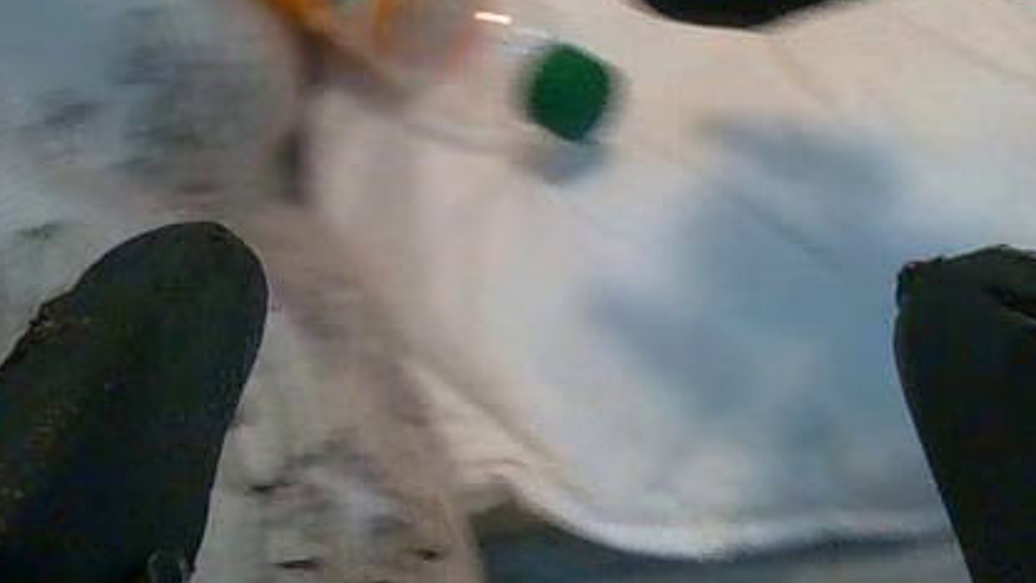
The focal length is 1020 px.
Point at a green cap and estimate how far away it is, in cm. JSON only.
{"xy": [569, 85], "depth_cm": 32.5}
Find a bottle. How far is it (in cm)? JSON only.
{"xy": [419, 11], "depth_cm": 36.3}
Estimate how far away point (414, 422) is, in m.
0.290
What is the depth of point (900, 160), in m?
0.344
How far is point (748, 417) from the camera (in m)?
0.307
